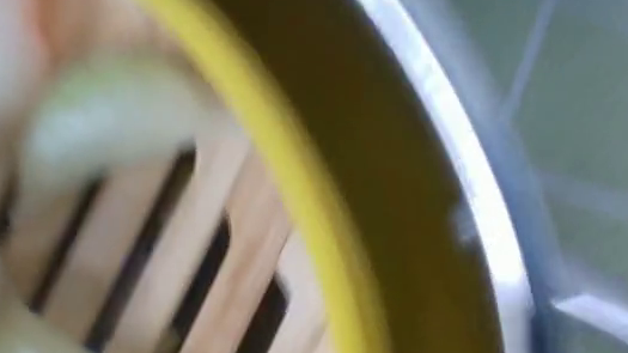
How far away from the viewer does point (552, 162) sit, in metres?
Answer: 0.249 metres.
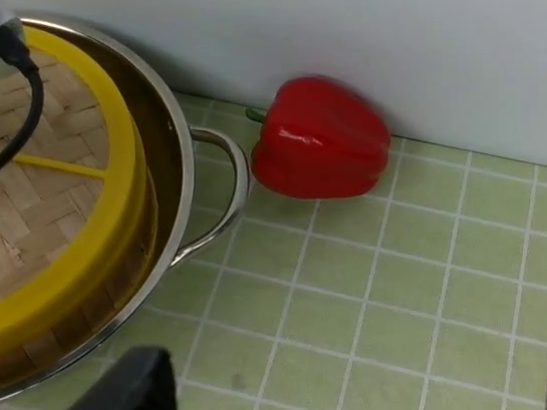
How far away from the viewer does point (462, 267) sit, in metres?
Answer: 0.599 metres.
